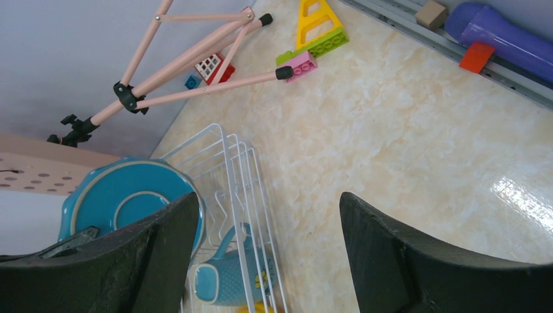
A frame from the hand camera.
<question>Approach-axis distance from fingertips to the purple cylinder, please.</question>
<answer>23 cm.</answer>
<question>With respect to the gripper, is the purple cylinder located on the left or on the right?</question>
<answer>Right.</answer>
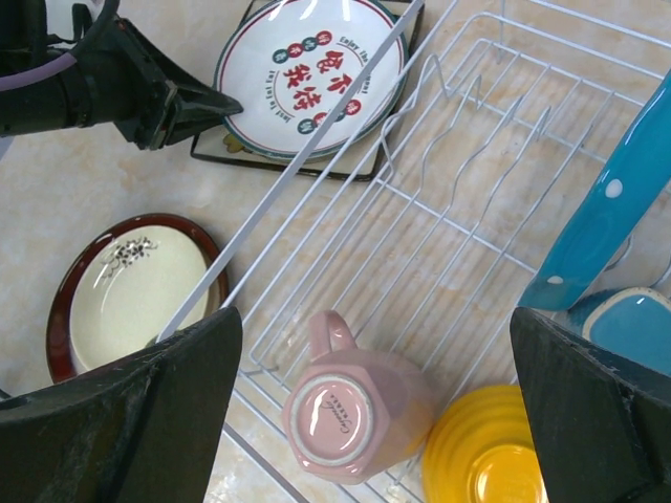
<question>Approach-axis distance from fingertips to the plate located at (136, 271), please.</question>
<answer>20 cm.</answer>
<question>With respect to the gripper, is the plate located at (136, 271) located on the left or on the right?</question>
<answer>Left.</answer>
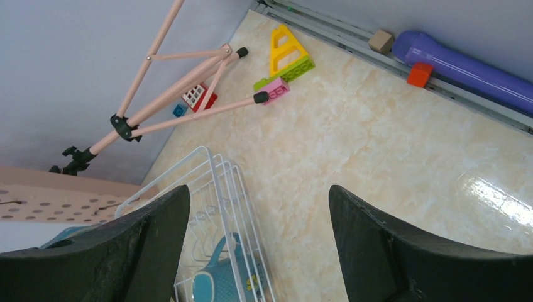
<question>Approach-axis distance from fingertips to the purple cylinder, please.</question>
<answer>30 cm.</answer>
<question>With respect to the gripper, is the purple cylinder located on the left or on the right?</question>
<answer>Right.</answer>
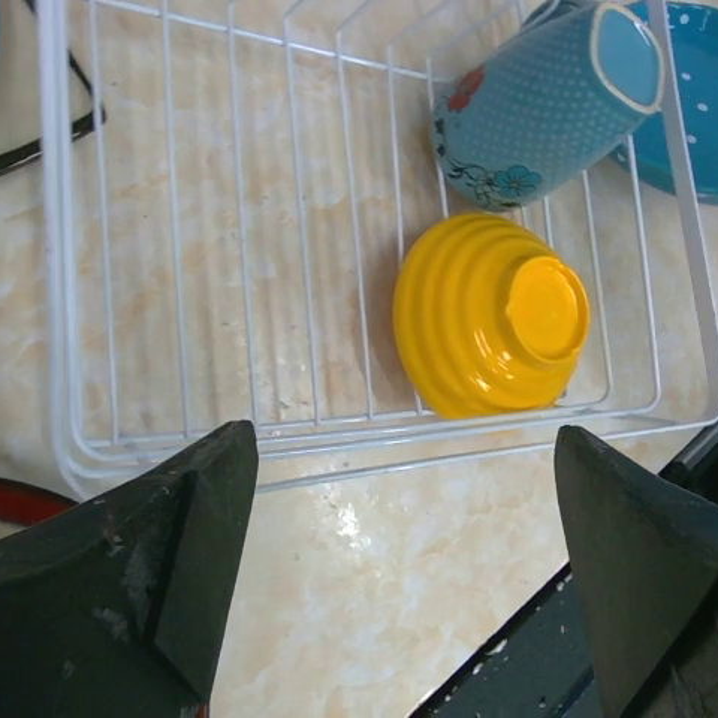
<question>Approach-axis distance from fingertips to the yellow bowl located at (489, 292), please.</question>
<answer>15 cm.</answer>
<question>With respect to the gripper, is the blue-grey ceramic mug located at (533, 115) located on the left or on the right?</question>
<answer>Right.</answer>
